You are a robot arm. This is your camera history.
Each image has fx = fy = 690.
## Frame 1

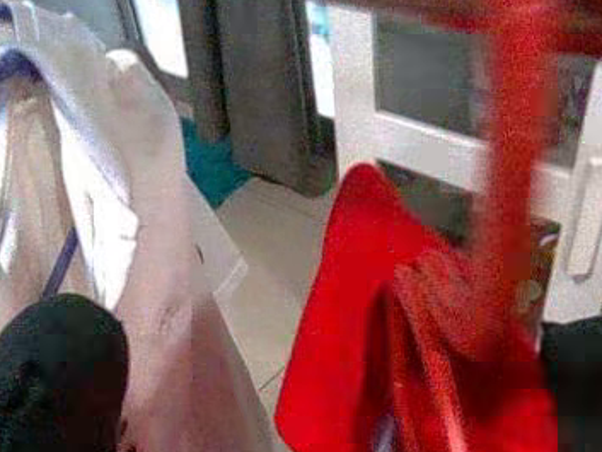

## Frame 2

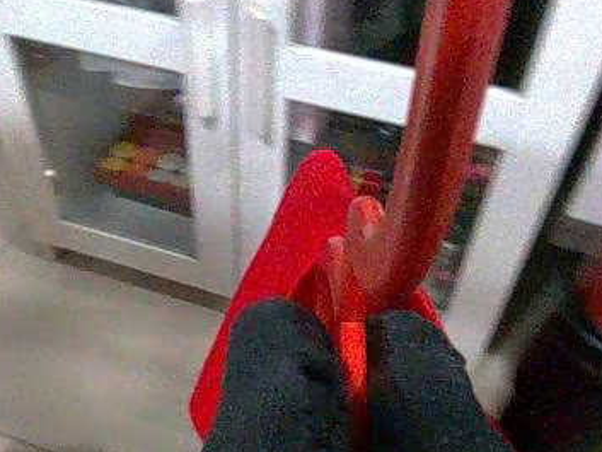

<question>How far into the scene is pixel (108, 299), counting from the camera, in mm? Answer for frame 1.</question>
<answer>302</answer>
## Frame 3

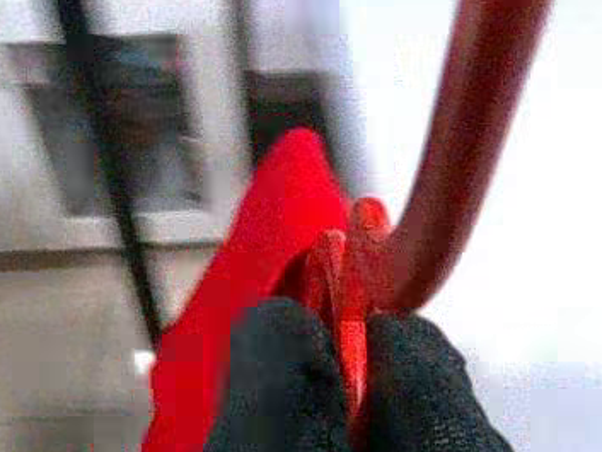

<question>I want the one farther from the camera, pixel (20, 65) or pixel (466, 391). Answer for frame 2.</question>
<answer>pixel (20, 65)</answer>
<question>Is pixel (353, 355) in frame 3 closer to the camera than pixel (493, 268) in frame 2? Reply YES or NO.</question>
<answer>YES</answer>
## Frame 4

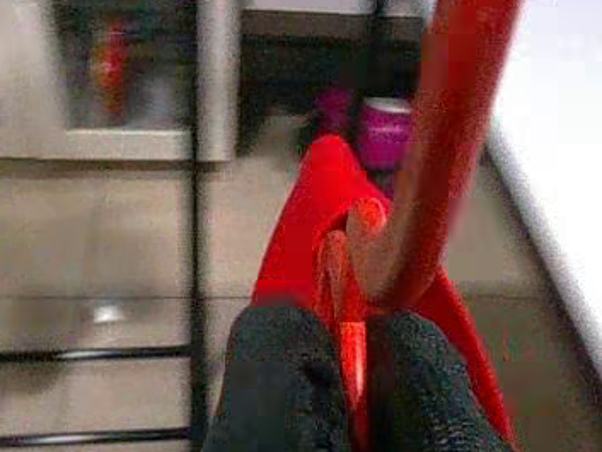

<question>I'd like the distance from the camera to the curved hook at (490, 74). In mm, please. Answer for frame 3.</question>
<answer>58</answer>
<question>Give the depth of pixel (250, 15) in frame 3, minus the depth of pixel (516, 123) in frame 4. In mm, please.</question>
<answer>594</answer>
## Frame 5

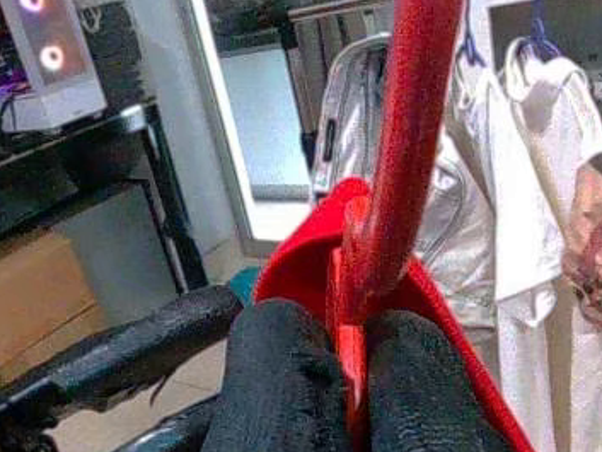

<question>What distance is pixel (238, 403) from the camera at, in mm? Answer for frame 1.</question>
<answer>485</answer>
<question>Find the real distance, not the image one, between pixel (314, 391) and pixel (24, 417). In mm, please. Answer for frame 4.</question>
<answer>978</answer>
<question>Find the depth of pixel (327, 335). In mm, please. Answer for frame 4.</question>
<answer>79</answer>
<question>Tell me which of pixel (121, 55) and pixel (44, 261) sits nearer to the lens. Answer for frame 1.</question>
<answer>pixel (44, 261)</answer>
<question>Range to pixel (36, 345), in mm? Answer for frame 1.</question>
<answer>81</answer>
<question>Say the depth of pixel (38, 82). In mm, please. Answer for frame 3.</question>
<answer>929</answer>
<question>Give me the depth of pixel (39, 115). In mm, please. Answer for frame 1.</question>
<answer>292</answer>
